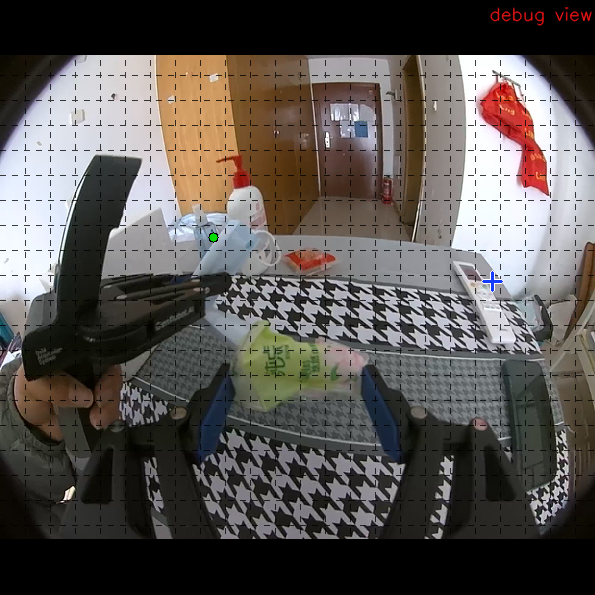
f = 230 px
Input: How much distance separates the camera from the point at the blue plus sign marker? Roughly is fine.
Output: Around 310 mm.
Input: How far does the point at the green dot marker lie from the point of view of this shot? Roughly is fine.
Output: Around 385 mm.
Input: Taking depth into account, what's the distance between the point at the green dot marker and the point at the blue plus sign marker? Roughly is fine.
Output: Around 530 mm.
